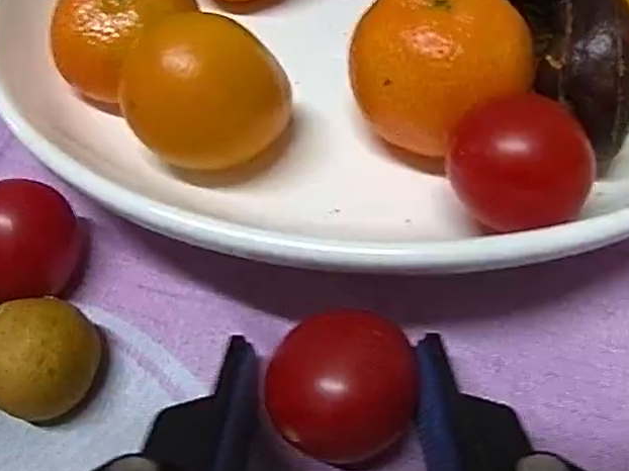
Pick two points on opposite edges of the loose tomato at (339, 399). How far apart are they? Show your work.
True size: about 2.9 cm
Endpoints: (329, 464), (353, 310)
Apparent size = sqrt((353 - 329)^2 + (464 - 310)^2) = 156 px
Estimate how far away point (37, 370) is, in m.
0.111
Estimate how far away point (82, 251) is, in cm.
15.0
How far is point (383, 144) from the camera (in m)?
0.160
